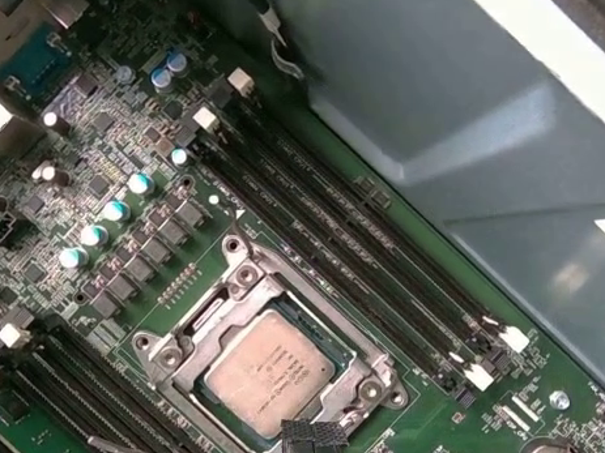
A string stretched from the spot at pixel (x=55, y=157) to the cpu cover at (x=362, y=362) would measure fifteen centimetres.
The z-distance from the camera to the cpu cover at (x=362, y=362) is twenty-one centimetres.
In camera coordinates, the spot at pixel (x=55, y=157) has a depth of twenty-one centimetres.
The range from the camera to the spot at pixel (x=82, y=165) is twenty-one centimetres.
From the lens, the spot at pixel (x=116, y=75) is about twenty-one centimetres away.
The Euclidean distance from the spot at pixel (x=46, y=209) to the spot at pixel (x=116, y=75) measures six centimetres.
